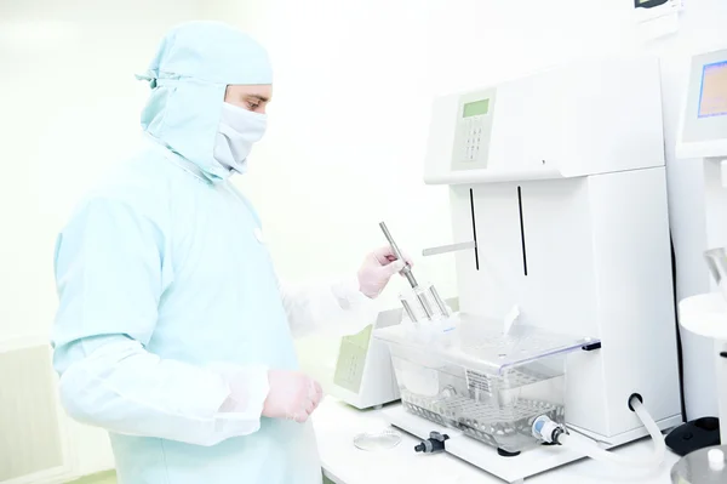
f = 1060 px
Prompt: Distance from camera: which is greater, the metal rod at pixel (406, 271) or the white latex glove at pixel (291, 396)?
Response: metal rod

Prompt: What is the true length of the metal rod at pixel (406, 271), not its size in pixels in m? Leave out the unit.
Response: 0.20

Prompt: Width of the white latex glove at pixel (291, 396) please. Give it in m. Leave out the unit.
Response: 0.08

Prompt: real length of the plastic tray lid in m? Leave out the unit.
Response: 0.39

